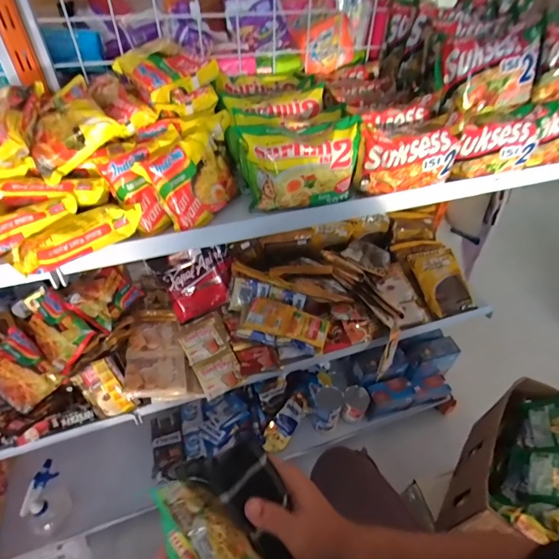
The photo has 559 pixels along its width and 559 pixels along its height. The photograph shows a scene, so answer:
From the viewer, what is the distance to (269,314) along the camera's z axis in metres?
0.769

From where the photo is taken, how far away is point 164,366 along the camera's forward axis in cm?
72.2

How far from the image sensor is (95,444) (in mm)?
955

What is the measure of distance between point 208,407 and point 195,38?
0.899 meters

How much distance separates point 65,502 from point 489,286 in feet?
5.157

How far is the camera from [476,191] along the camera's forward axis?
0.599 m

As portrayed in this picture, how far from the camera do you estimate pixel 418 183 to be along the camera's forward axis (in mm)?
533

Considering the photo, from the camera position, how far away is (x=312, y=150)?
0.472 metres

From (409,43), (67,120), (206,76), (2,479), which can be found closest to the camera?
(67,120)

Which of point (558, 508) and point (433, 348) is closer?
point (558, 508)

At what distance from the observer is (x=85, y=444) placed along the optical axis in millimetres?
946

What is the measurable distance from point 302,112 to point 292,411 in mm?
812

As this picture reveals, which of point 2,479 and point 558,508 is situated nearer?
point 558,508

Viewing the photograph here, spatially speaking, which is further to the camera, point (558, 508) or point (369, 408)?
point (369, 408)

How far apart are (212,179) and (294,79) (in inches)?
11.94

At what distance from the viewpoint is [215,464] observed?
34.2cm

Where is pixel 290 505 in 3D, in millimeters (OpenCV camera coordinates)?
(10, 207, 338)

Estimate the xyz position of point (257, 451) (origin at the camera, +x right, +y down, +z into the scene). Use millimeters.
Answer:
(-20, 156, 333)

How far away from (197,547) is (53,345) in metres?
0.521

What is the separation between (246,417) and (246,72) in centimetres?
85.0

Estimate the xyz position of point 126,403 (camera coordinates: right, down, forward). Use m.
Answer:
(-0.285, 0.232, 0.686)

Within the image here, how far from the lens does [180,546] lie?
304mm

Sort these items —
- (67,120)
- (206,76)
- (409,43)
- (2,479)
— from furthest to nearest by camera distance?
(2,479) > (409,43) > (206,76) > (67,120)
